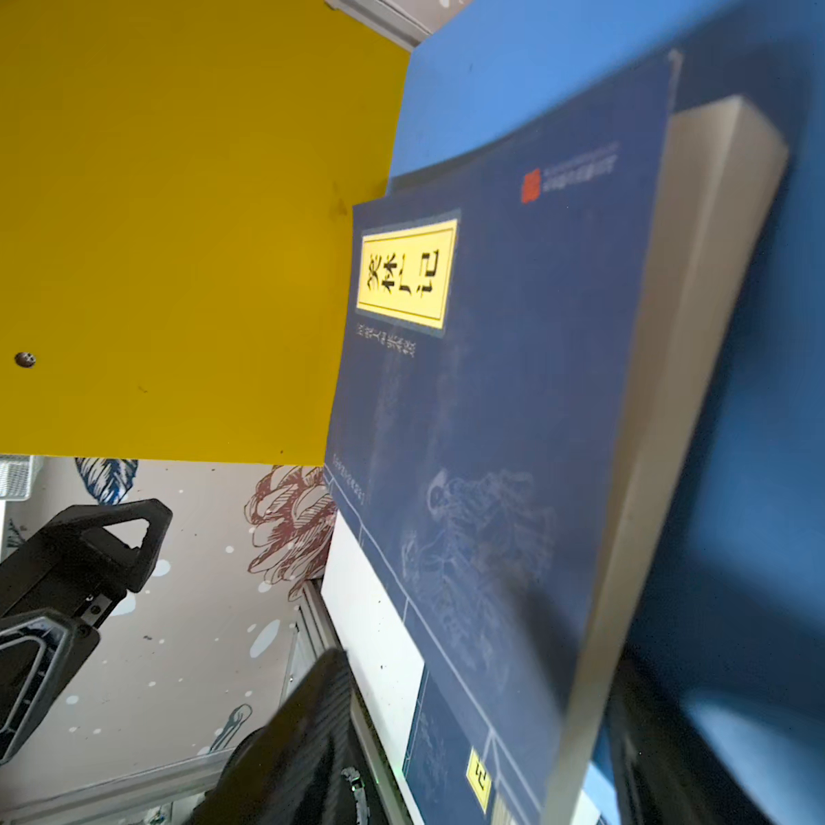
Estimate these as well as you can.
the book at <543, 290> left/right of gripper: Right
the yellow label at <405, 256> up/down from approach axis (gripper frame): Up by 6 centimeters
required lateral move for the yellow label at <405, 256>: Left
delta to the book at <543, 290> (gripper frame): Right by 1 centimeter, up by 6 centimeters, forward by 4 centimeters
